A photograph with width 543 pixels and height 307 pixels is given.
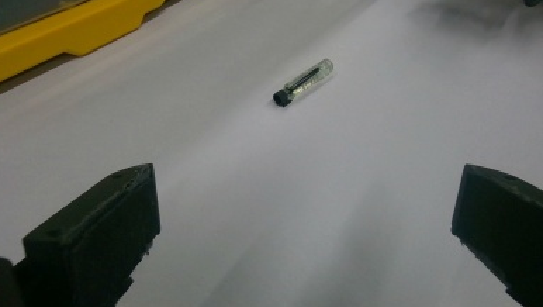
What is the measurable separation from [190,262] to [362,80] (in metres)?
0.161

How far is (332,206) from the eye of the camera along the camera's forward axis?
0.153m

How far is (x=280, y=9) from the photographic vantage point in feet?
0.878

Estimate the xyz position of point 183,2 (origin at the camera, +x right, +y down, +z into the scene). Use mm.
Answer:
(-76, -131, 266)

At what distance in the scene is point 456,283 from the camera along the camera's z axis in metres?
0.132

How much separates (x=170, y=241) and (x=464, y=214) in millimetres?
116

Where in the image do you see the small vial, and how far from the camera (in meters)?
[303,83], 0.197 meters

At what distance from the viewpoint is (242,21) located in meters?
0.252

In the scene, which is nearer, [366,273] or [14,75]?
[366,273]

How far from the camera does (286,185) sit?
0.160m

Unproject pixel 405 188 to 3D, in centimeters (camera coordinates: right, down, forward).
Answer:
(7.2, 1.9, 16.2)

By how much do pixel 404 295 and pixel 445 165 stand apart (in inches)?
3.20

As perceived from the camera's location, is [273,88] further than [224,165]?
Yes

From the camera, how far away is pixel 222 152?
6.70 inches

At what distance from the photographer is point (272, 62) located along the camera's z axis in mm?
221

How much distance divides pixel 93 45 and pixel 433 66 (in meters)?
0.248

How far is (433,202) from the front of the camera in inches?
6.20

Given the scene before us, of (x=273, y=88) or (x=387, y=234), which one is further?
(x=273, y=88)
